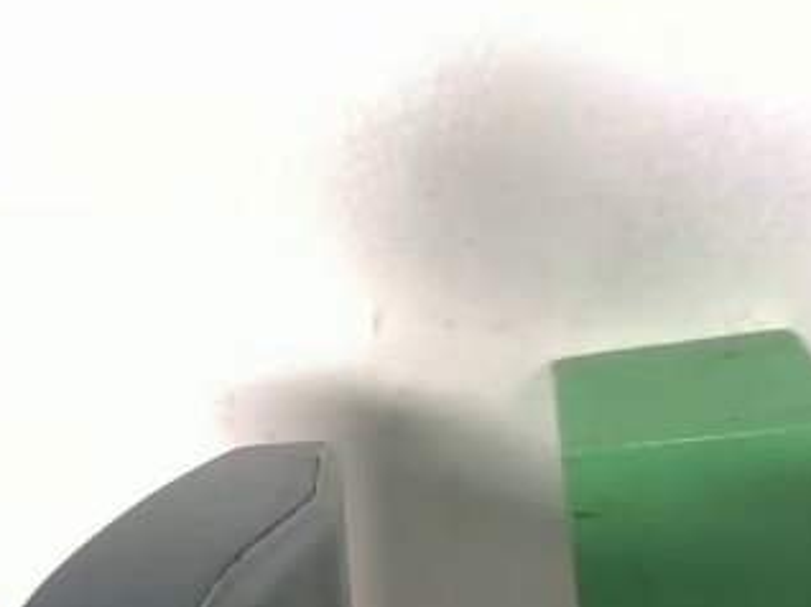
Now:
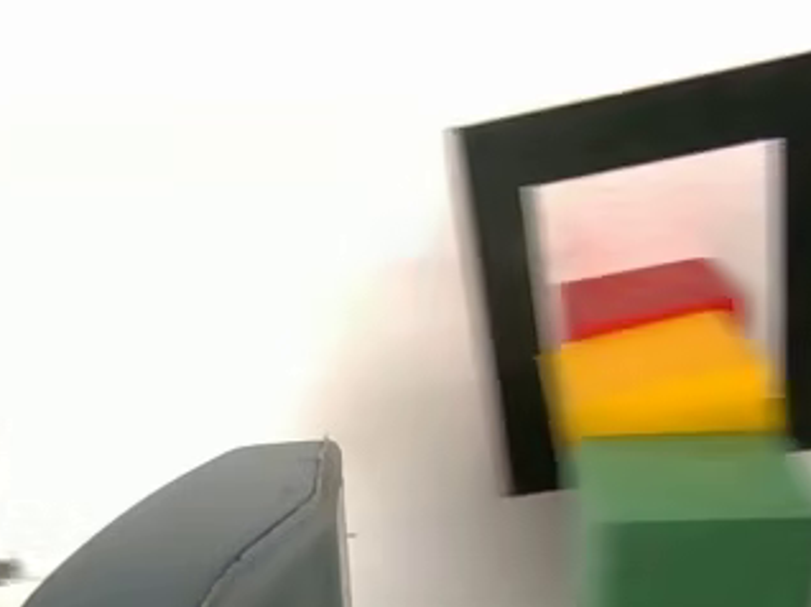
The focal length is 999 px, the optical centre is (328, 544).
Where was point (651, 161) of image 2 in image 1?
out of view
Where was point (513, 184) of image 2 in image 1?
out of view
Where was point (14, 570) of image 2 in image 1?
out of view
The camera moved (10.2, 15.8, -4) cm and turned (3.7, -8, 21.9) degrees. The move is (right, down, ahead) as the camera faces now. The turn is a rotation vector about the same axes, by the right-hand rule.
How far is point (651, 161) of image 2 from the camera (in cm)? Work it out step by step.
Match in image 1: out of view, so can't triangulate
Depth ≈ 25.3 cm
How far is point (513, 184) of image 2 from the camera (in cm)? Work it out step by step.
Match in image 1: out of view, so can't triangulate
Depth ≈ 25.8 cm
